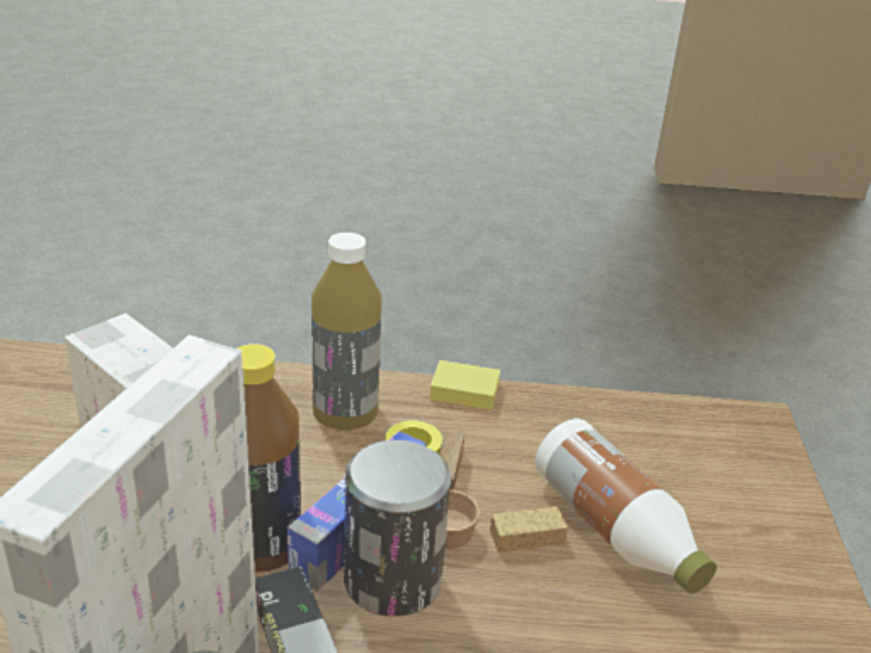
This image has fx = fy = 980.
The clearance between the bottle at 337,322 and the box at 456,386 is 51 millimetres.
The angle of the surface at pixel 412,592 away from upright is 0°.
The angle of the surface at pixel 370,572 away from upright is 0°.
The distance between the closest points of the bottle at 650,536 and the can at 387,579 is 120 millimetres.
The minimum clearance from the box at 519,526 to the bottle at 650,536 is 11 millimetres.
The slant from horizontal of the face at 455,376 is 0°.
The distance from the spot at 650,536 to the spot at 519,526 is 102 millimetres.
